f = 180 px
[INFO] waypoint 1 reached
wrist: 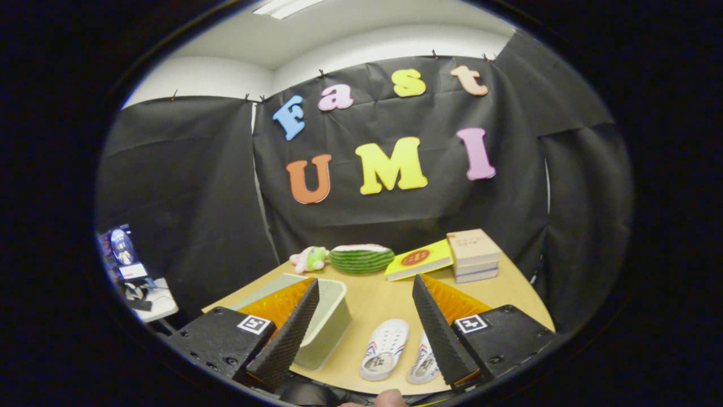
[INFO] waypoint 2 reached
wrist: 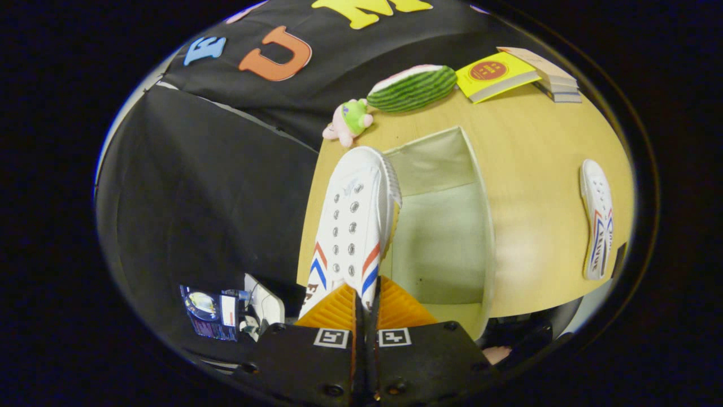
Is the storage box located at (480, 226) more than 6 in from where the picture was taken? yep
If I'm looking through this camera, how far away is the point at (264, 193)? 37.5 in
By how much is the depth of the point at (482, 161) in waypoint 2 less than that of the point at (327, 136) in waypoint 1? 34.6 in
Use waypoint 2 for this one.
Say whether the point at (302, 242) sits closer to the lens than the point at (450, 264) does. nope
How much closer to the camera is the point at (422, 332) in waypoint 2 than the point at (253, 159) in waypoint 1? 55.2 in
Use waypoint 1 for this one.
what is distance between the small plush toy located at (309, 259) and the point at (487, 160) 45.2 in
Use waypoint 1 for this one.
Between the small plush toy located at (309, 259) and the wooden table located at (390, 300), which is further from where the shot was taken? the small plush toy
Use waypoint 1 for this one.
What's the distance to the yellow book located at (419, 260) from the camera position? 27.3 in
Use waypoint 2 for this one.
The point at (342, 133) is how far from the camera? 22.6 in
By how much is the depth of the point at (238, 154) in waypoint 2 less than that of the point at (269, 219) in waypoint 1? 25.4 in
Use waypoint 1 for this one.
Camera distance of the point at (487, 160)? 33.1 in
